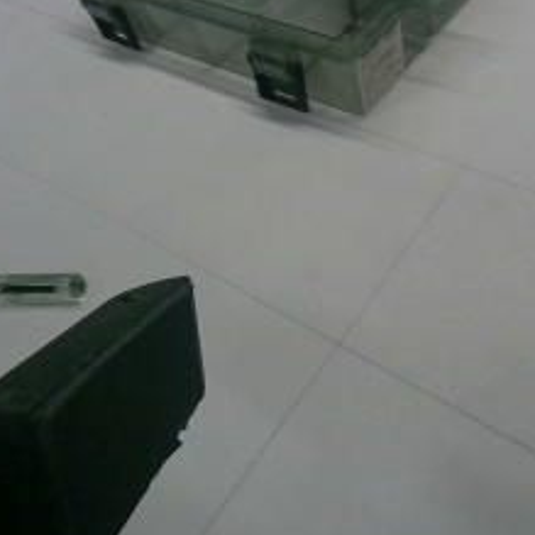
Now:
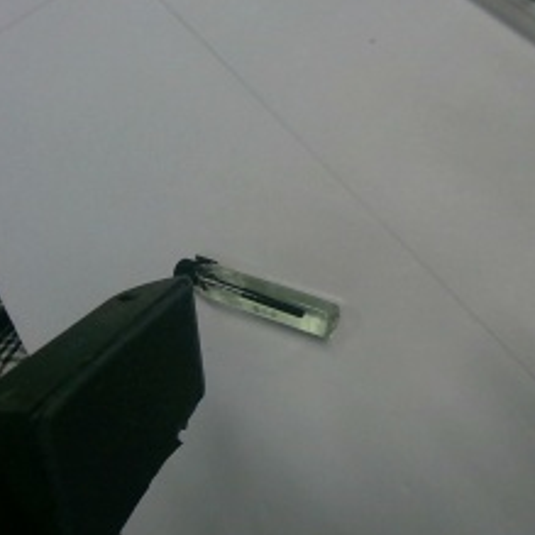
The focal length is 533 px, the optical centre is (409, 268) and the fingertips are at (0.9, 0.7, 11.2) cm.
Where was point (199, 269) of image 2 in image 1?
out of view
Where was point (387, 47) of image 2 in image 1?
[117, 115]
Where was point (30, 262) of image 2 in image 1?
out of view
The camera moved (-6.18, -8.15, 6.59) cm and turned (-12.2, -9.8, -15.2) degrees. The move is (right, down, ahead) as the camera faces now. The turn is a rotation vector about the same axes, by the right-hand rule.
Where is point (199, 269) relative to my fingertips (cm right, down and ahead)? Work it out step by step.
Same point in image 1: out of view, so can't triangulate
Estimated depth ≈ 15.9 cm
Right of the camera = (x − centre x) × depth / focal length = (199 − 409) × 15.9 / 533 = -6.3 cm
Down from the camera = (y − centre y) × depth / focal length = (269 − 268) × 15.9 / 533 = 0.0 cm
Offset = (right, down, depth) − fingertips = (-6.3, 0.0, 15.9) − (0.9, 0.7, 11.2) = (-7.2, -0.7, 4.7) cm
Would closing now pinch that exact spot? no
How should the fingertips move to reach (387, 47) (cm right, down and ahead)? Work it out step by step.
Same point in image 1: (117, 115)
Lens distortion: small
With the camera's turn undone = (117, 115) rotated by (12.2, 9.8, 15.2) degrees = (268, -65)
Disparity in x = 268 − 387 = -119 px
Pixels from centre = 268 − 409 = -141 px
Depth = (focal length × move right − pixels from centre × move ahead) / disparity = (533 × (-6.18) − (-141) × 6.59) / (-119) = (-3293.94 − (-929.19)) / (-119) = -2364.75 / (-119) = 19.9 cm
Right of the camera = (x − centre x) × depth / focal length = (387 − 409) × 19.9 / 533 = -0.8 cm
Down from the camera = (y − centre y) × depth / focal length = (47 − 268) × 19.9 / 533 = -8.3 cm
Offset = (right, down, depth) − fingertips = (-0.8, -8.3, 19.9) − (0.9, 0.7, 11.2) = (-1.7, -9.0, 8.7) cm
Would closing now pinch that exact spot? no
